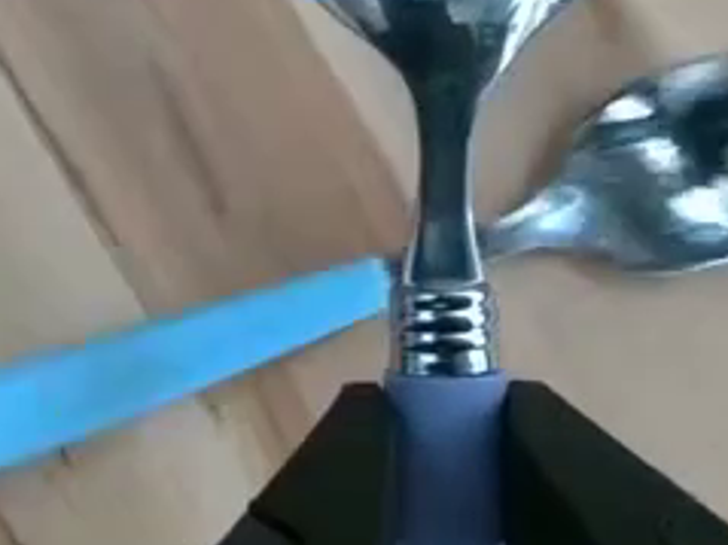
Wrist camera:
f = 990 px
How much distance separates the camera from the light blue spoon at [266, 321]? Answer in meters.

0.147 meters

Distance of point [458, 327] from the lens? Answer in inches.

3.8 inches

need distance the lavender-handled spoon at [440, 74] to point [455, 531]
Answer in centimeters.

4.4 centimeters

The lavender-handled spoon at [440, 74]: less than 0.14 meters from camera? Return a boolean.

true

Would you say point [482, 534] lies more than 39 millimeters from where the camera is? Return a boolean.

true

